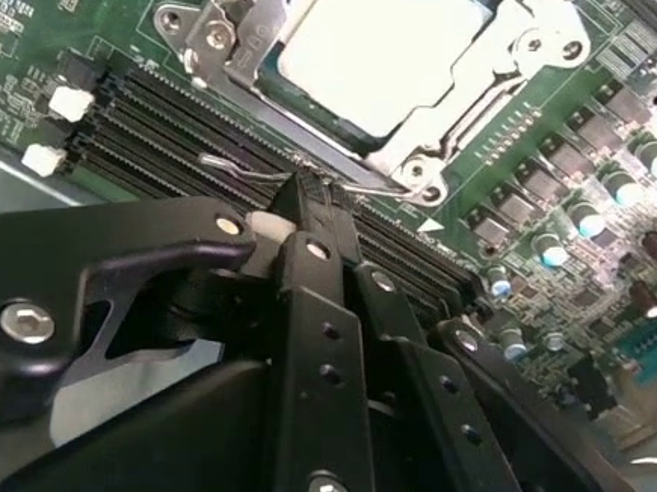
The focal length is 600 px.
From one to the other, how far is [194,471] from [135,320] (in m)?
0.043

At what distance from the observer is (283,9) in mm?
151

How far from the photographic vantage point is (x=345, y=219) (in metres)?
0.145

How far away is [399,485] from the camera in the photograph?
7.9 centimetres

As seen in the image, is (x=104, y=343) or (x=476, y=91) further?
(x=476, y=91)

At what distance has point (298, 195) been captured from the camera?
142 millimetres

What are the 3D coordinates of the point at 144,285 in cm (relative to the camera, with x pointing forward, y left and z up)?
(10.2, 3.2, -0.7)

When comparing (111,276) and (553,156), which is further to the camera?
(553,156)

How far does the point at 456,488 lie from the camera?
0.075 m

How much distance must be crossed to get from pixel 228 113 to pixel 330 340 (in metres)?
0.105

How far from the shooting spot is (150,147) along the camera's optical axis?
0.175 metres

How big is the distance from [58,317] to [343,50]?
0.367 ft

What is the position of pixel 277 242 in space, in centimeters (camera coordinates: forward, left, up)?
(12.3, 1.1, 0.1)

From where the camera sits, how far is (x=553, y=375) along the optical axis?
24.6 cm

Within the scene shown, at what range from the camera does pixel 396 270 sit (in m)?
0.207

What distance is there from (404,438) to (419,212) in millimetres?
118

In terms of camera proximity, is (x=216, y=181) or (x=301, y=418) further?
(x=216, y=181)

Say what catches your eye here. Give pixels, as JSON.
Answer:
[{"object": "thin wire lever", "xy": [219, 162]}]
